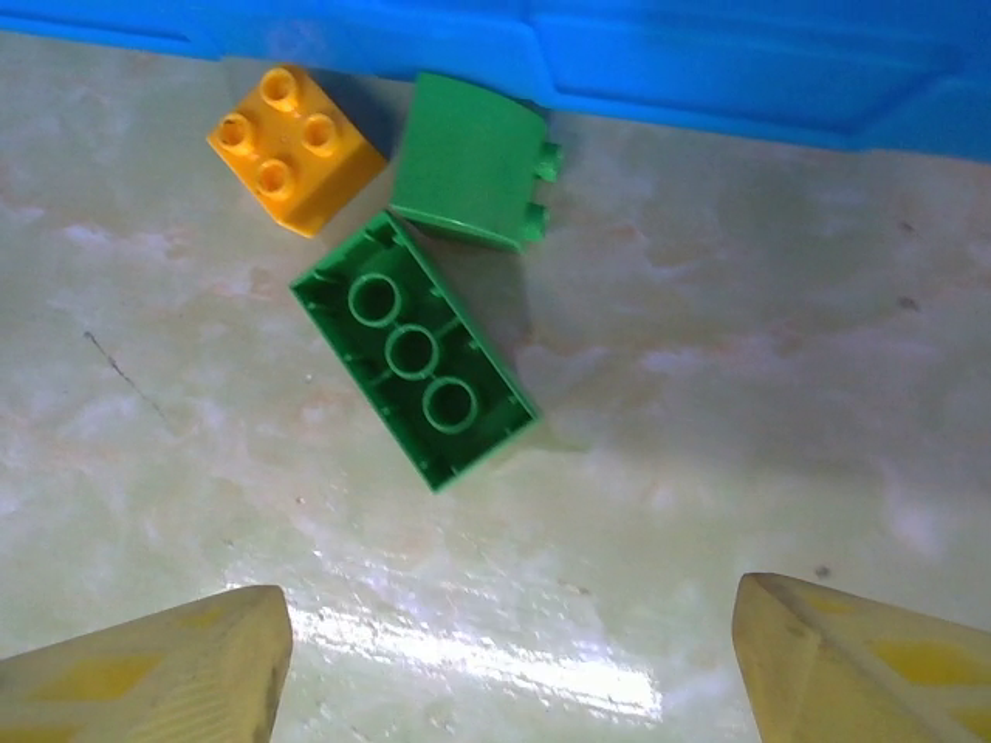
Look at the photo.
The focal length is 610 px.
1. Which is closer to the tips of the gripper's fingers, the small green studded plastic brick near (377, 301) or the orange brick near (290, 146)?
the small green studded plastic brick
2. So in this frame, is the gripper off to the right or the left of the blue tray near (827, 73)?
left
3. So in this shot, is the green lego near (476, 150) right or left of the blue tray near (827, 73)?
left
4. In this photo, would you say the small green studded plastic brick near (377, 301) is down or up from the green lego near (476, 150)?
down
